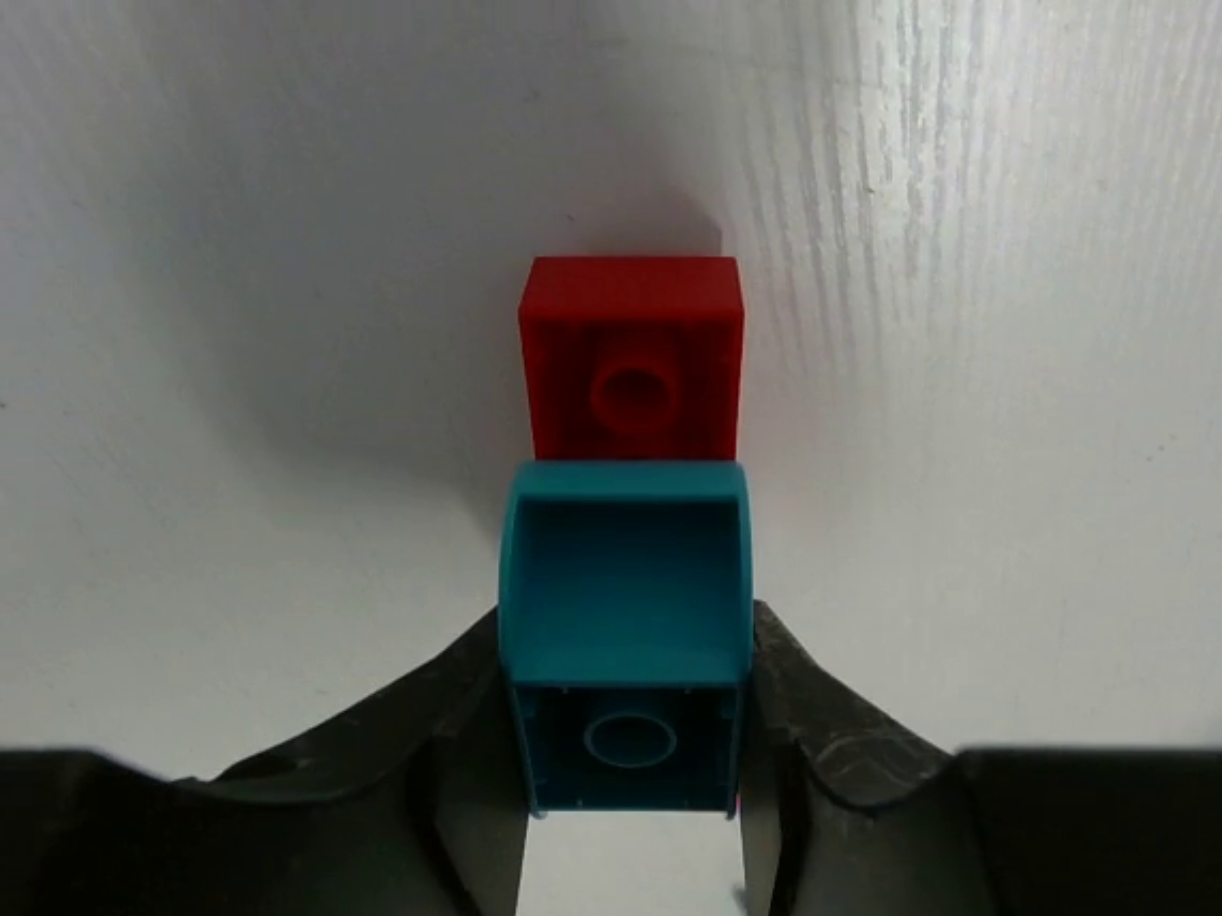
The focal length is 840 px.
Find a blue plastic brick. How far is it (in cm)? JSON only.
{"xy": [625, 557], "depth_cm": 12.0}
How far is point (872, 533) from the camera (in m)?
0.18
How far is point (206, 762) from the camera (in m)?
0.22
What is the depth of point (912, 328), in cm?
14.5
